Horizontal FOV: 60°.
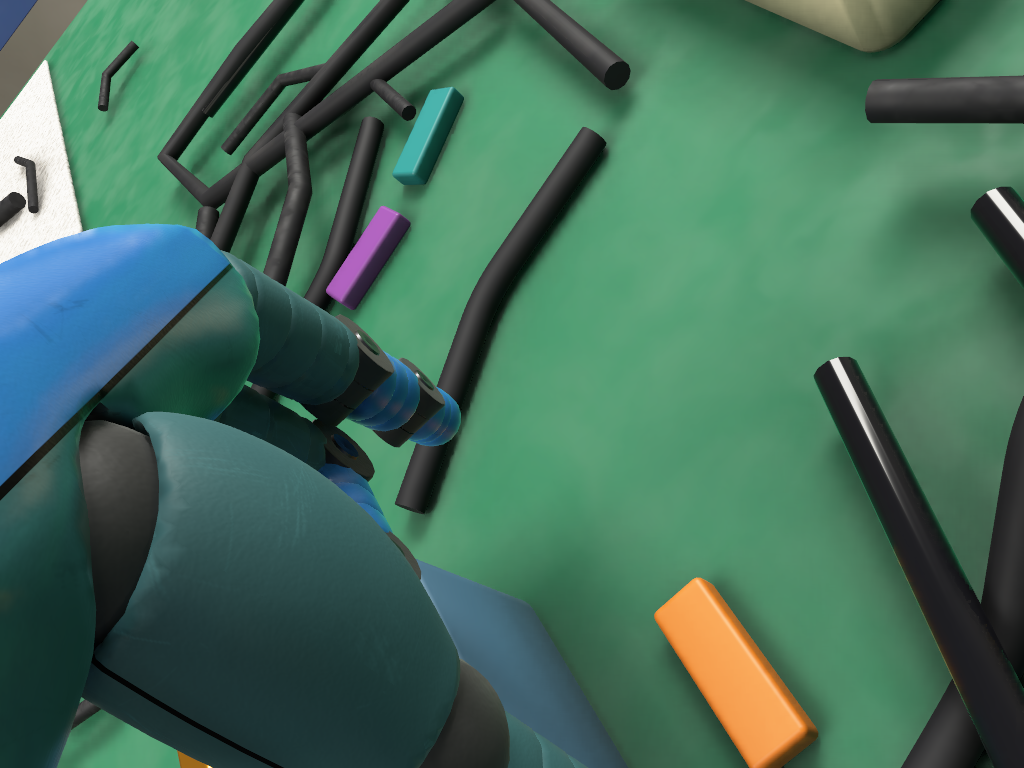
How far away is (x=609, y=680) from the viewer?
0.26 metres

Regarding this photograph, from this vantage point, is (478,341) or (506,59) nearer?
(478,341)

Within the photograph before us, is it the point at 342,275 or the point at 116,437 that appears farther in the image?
the point at 342,275

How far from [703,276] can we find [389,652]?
9.16 inches

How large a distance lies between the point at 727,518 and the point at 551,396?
8.6 cm

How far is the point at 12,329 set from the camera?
0.08 m

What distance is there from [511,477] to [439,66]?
0.25m

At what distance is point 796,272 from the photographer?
279 mm

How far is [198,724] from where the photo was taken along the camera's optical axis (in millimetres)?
83

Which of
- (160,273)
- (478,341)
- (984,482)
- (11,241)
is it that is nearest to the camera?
(160,273)

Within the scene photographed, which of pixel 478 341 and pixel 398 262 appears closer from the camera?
pixel 478 341

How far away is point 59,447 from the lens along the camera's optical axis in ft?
0.24

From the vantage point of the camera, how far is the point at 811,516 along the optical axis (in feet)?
0.80

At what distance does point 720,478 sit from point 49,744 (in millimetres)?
221

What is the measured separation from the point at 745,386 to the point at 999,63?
0.396 ft

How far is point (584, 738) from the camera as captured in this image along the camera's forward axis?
23.6 cm

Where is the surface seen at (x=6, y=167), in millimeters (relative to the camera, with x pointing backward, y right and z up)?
(-894, -505, 216)

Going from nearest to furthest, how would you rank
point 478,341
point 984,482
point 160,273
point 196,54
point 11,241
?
1. point 160,273
2. point 984,482
3. point 478,341
4. point 196,54
5. point 11,241

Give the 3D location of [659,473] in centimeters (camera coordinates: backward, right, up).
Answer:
(-28.0, 4.6, -2.8)

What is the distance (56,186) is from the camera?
0.77 meters

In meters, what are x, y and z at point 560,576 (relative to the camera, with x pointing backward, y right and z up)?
(-0.287, 0.016, -0.062)

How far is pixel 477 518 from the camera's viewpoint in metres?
0.32

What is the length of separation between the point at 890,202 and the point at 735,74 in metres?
0.09
